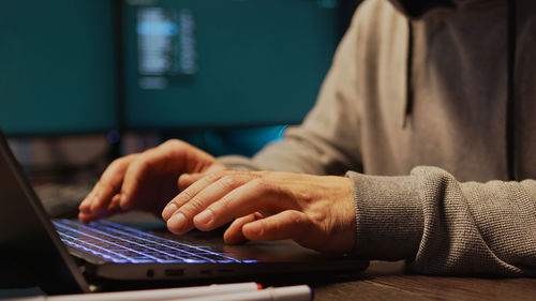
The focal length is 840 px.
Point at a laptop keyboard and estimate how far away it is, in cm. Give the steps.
Position in the image: (134, 245)
Opposite edges: (57, 230), (256, 260)
Size in the image = √((256 - 57)² + (260 - 230)²) = 201 px
Actual size ≈ 18.7 cm
Distance from the camera = focal length × actual size / size in the image = 840 × 18.7 / 201 = 78.1 cm
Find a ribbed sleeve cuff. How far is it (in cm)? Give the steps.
Position in the image: (387, 216)
Opposite edges: (380, 177), (393, 259)
Size in the image = √((393 - 380)² + (259 - 177)²) = 83 px
Actual size ≈ 7.9 cm
Distance from the camera = focal length × actual size / size in the image = 840 × 7.9 / 83 = 80.0 cm
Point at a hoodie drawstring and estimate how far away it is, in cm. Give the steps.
Position in the image: (408, 76)
Opposite edges: (404, 128), (411, 18)
Size in the image = √((411 - 404)² + (128 - 18)²) = 110 px
Actual size ≈ 15.9 cm
Distance from the camera = focal length × actual size / size in the image = 840 × 15.9 / 110 = 121.4 cm
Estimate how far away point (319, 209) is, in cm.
78.7
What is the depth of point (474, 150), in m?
1.109
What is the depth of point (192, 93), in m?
1.699
